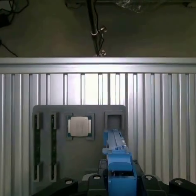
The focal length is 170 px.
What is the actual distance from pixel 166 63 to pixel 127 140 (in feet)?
0.65

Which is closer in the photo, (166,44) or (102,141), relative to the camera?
(102,141)

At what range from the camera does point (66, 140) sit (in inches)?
14.20

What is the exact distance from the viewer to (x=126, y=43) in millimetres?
1203

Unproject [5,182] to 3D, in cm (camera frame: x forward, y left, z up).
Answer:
(36.9, 20.6, -18.9)

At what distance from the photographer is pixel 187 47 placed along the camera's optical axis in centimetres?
120.0

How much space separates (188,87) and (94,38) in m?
0.36

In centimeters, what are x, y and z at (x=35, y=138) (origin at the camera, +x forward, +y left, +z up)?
(34.4, 12.9, -8.3)

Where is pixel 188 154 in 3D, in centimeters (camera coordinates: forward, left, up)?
(36.0, -20.6, -12.9)

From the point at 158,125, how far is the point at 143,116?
40mm

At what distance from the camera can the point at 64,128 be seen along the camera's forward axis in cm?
36.1

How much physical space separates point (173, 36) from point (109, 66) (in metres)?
1.06

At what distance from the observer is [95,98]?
37.3 centimetres

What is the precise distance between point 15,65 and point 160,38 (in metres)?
1.11

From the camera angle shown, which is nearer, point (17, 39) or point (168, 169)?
point (168, 169)

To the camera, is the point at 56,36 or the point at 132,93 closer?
the point at 132,93

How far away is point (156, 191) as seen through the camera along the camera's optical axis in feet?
0.27

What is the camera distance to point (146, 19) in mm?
1214

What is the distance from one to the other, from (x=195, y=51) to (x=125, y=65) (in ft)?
3.59

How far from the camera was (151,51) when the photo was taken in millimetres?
1197

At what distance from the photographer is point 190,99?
36.7 centimetres
